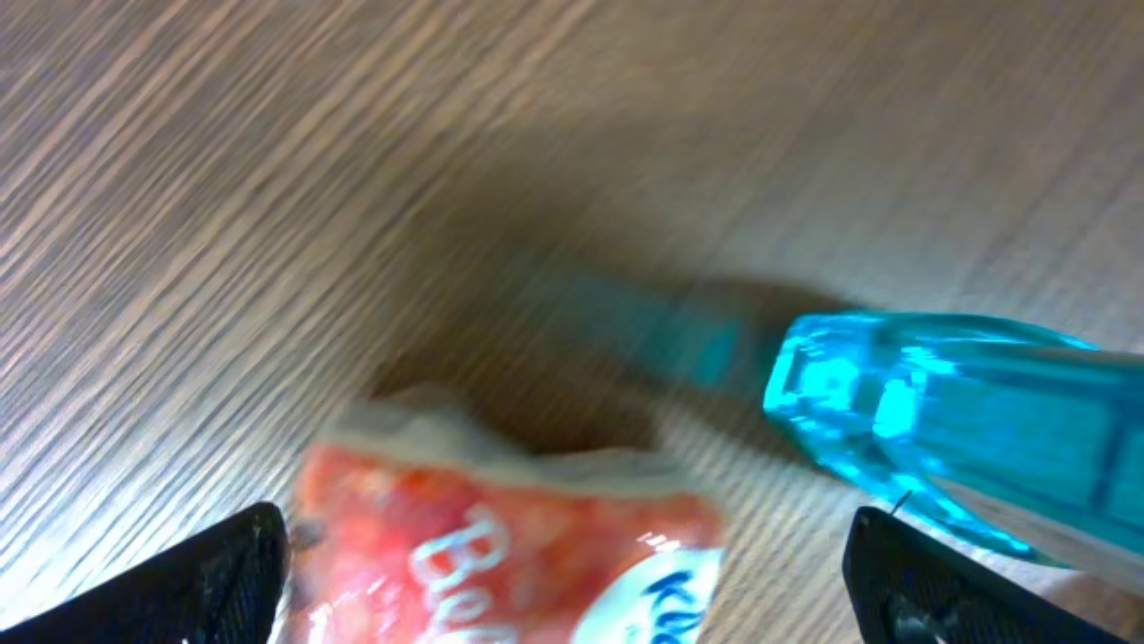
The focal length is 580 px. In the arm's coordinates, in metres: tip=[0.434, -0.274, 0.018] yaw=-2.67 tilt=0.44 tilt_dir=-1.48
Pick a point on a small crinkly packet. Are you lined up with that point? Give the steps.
Small crinkly packet: at (474, 542)
Spot straight below the gripper: (564, 531)
Offset right in the picture ~ -0.015 m
Offset up in the picture ~ -0.001 m
Picture right, in the arm's axes = (cos(yaw), sin(yaw)) = (cos(-2.67), sin(-2.67)) = (-0.891, -0.454)
Picture up, in the arm's axes = (-sin(yaw), cos(yaw)) = (0.454, -0.891)
Move = offset right * picture right + offset up * picture up = -0.015 * (-0.891, -0.454) + (-0.001) * (0.454, -0.891) = (0.013, 0.008) m
Goal = tip + move = (0.434, -0.274) + (0.013, 0.008) = (0.447, -0.266) m
Length of the move = sqrt(0.013**2 + 0.008**2) = 0.015 m
Lined up (within 0.02 m)? 0.015 < 0.02, so yes
